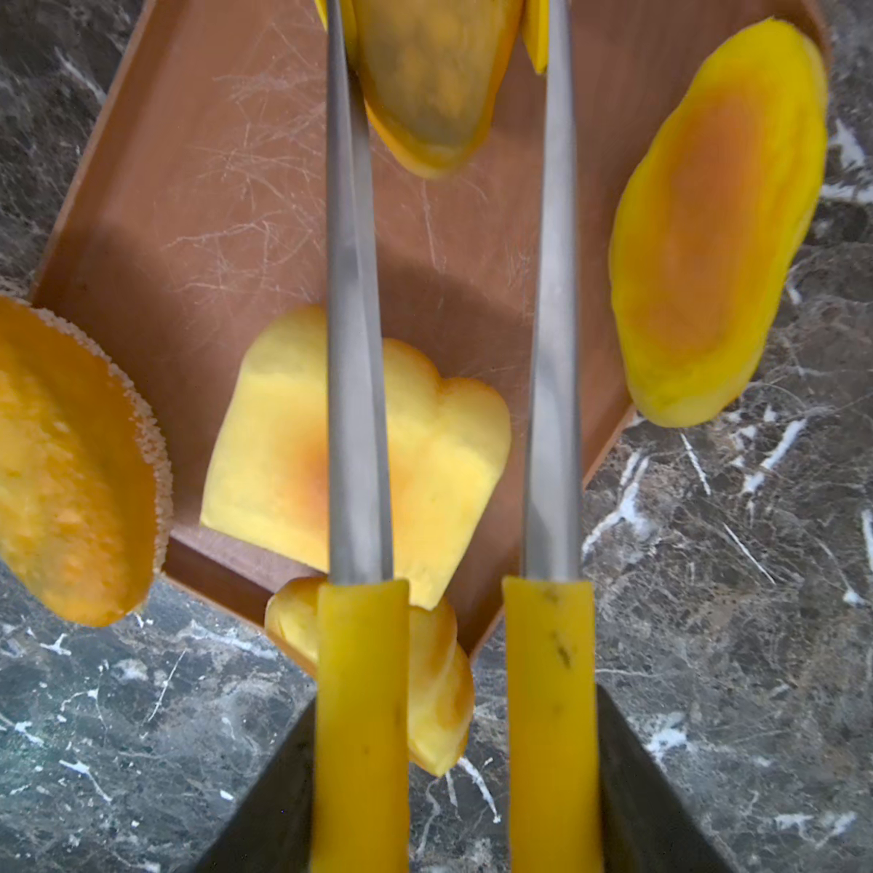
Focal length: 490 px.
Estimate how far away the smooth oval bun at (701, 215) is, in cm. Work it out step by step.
Physical span: about 5.9 cm
Edges: (625, 187), (797, 251)
Span in pixels = sqrt((797 - 625)^2 + (251 - 187)^2) = 184 px
Distance from the camera = focal length * physical span / span in pixels = 490 * 5.9 / 184 = 15.7 cm
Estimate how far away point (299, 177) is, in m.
0.19
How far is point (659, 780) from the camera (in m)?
0.07
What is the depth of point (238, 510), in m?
0.16
